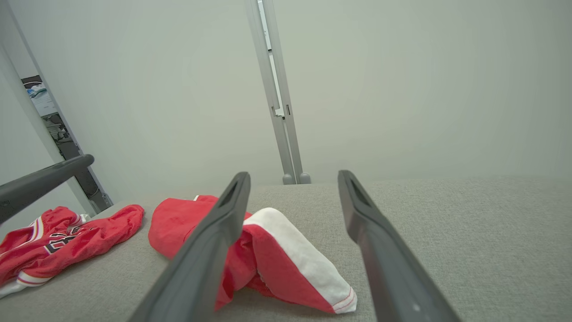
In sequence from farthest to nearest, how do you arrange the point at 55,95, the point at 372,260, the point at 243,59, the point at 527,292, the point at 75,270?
the point at 55,95 → the point at 243,59 → the point at 75,270 → the point at 527,292 → the point at 372,260

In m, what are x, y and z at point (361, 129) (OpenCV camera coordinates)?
(0.249, -0.100, 0.732)

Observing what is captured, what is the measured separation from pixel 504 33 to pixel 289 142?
673mm

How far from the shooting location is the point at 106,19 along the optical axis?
2.535 feet

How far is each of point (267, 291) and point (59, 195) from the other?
1020mm

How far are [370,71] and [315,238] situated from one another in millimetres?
547

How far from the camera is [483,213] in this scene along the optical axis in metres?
0.311

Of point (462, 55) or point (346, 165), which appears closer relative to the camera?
point (462, 55)

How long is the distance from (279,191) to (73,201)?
916 mm

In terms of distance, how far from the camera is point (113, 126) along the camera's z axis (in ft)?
3.161

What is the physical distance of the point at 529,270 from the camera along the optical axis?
0.221m

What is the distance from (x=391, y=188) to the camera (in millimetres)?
423

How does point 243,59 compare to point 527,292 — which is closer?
point 527,292

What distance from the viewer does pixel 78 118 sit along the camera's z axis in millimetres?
993

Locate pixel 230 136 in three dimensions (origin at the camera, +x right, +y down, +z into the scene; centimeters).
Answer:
(-21.6, -9.0, 85.5)

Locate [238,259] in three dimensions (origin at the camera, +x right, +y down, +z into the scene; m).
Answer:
(-0.045, 0.092, 0.205)

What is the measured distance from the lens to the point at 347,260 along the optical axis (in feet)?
0.914

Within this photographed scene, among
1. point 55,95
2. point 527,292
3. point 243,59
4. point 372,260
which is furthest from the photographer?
point 55,95

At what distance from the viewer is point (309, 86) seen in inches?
28.16

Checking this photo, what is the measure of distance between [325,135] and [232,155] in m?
0.379

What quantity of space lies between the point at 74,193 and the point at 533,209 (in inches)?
52.65

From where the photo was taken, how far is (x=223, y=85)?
2.555 feet

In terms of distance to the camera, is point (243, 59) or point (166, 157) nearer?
point (243, 59)
